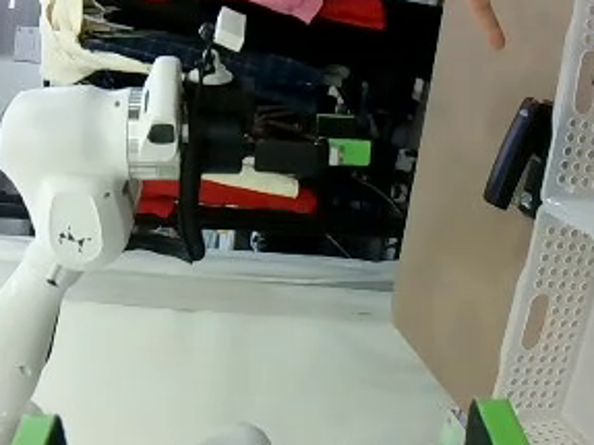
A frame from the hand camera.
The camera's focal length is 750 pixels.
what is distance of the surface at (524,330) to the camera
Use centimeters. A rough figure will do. approximately 67 cm
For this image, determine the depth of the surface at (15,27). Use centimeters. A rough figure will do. approximately 576 cm
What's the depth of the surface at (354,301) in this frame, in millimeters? approximately 2259 mm
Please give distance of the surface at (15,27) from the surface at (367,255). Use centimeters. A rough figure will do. approximately 422 cm
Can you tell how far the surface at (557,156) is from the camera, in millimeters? approximately 602 mm
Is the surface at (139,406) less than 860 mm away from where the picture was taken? no
